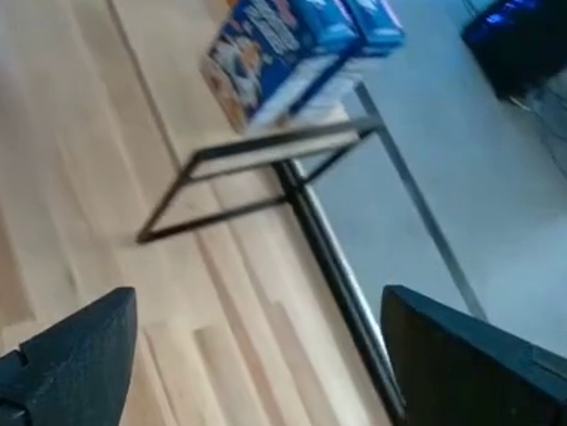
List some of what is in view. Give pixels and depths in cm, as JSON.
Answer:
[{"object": "black frame post", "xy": [228, 215], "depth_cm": 55.5}]

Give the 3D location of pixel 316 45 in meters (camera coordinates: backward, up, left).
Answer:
(-0.327, 0.111, -0.020)

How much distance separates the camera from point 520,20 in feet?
8.63

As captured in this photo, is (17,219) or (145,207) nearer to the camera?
(17,219)

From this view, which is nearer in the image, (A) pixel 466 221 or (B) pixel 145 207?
(B) pixel 145 207

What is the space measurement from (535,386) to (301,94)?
35.7cm

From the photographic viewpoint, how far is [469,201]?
7.578 ft

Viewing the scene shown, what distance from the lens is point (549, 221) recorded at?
8.499 feet

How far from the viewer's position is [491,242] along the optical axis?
2281 mm

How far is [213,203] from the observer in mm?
551

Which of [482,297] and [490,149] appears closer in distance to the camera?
[482,297]

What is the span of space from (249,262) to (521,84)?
2619 mm

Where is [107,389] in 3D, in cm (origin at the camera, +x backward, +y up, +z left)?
(-8.2, -3.1, 3.1)

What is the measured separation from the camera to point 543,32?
8.428 ft

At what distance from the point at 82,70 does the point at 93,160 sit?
0.12m

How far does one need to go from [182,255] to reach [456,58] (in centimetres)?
260.0

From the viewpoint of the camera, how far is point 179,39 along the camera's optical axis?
0.42 meters

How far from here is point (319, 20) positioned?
323mm
